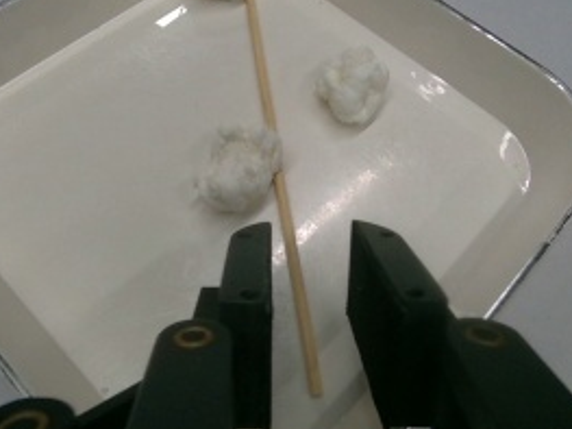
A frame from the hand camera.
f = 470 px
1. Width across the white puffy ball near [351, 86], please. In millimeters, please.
19 millimeters.
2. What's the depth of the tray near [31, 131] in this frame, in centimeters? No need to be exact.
14 centimeters.
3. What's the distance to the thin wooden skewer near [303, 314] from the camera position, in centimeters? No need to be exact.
12 centimeters.
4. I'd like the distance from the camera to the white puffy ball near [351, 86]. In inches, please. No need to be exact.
5 inches.
